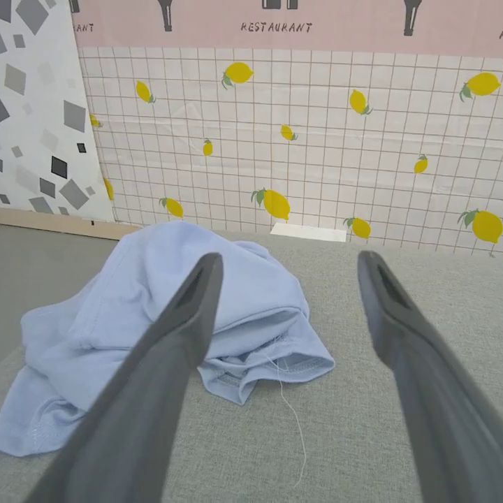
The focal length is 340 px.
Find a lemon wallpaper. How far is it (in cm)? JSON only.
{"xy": [381, 145], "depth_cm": 89.4}
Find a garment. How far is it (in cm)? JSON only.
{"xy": [84, 332], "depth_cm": 26.8}
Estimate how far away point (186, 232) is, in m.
0.337
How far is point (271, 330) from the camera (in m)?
0.277
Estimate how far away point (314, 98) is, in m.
0.876
